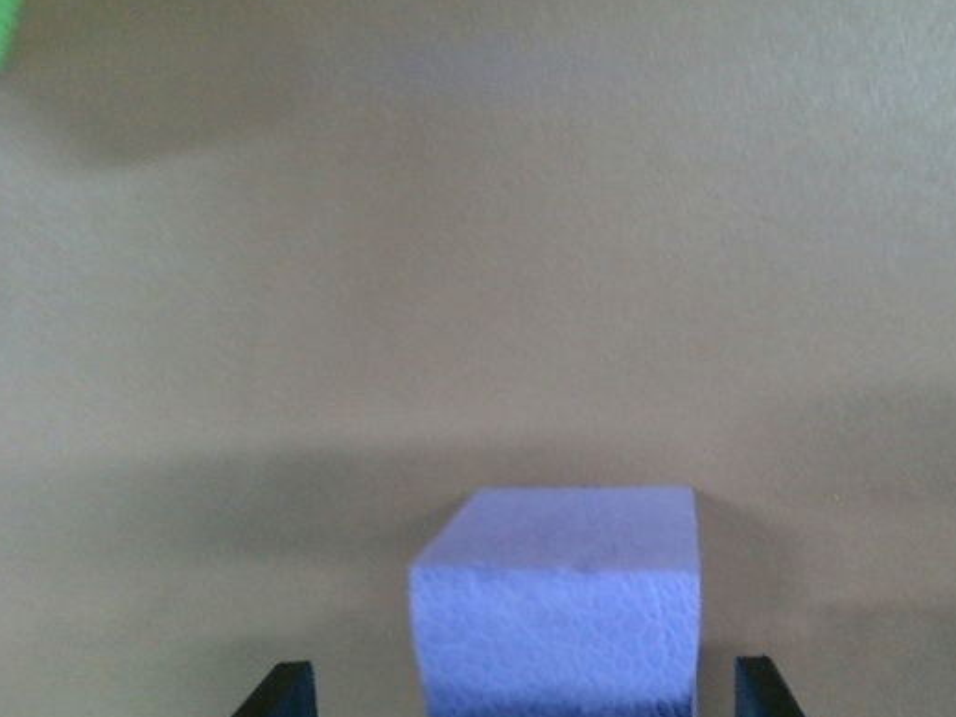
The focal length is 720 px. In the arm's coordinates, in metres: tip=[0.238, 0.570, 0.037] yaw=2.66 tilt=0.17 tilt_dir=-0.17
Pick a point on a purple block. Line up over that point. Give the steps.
Purple block: at (557, 598)
Going straight down, the gripper lands at: (528, 668)
Offset right in the image ≈ 0.012 m
Offset up in the image ≈ 0.030 m
Image right, in the arm's axes = (cos(yaw), sin(yaw)) = (cos(2.66), sin(2.66)) = (-0.886, 0.463)
Image up, in the arm's axes = (-sin(yaw), cos(yaw)) = (-0.463, -0.886)
Move = offset right × image right + offset up × image up = 0.012 × (-0.886, 0.463) + 0.030 × (-0.463, -0.886) = (-0.025, -0.021) m
New position = tip + move = (0.238, 0.570) + (-0.025, -0.021) = (0.213, 0.549) m
Distance to move = √((-0.025)² + (-0.021)²) = 0.033 m
Lined up before the move (within 0.02 m)? 0.033 ≥ 0.02, so no
